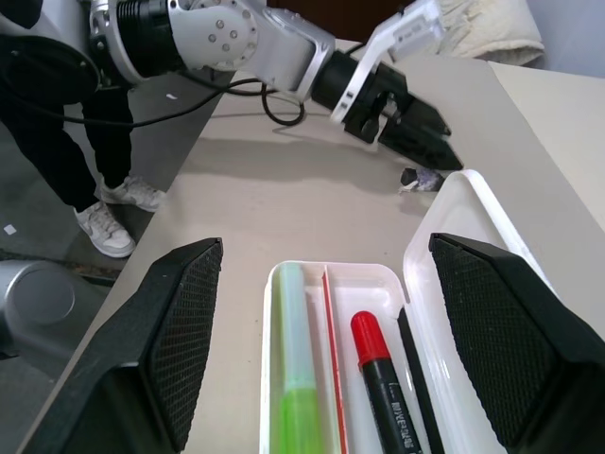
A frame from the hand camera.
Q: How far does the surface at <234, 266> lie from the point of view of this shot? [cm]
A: 26.2 centimeters.
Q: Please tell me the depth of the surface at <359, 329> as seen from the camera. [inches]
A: 8.7 inches.
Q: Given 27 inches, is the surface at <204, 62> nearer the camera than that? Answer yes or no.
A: Yes.
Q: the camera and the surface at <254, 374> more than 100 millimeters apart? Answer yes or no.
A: Yes.
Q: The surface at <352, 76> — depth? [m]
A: 0.306 meters.
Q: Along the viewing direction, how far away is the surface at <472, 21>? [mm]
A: 1067 millimeters.
